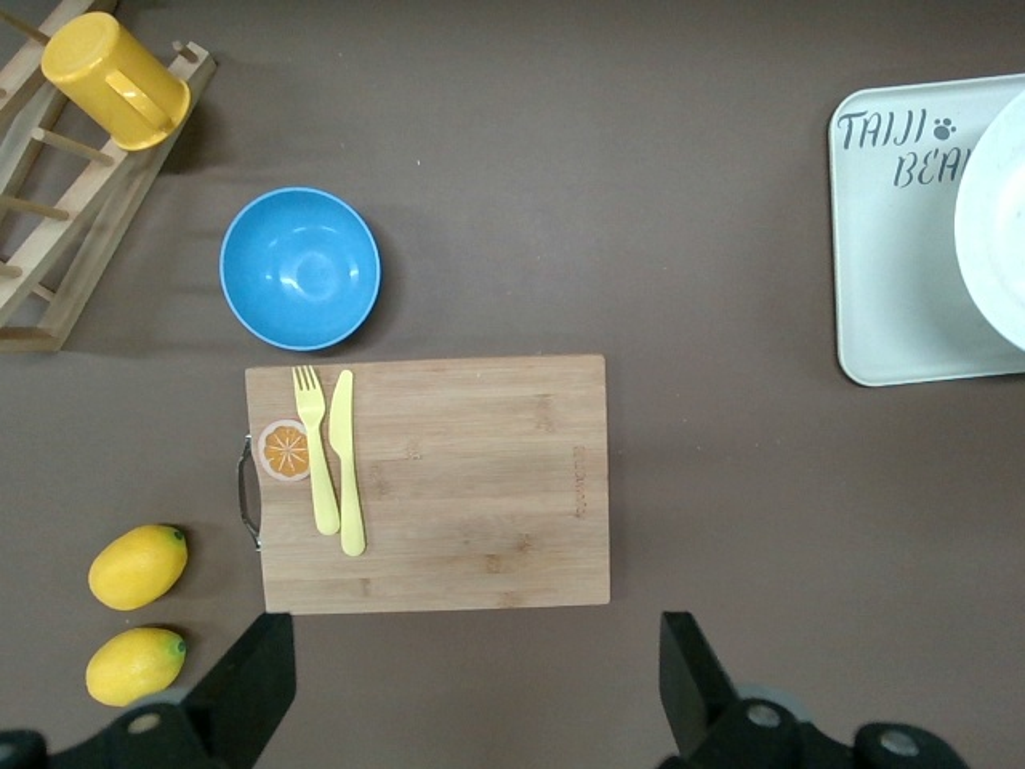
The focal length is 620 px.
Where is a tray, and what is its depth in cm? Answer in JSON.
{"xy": [902, 143], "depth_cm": 55.6}
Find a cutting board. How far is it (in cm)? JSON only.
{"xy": [482, 452], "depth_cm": 57.2}
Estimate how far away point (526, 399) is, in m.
0.567
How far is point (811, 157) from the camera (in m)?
0.559
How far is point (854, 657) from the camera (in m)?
0.606
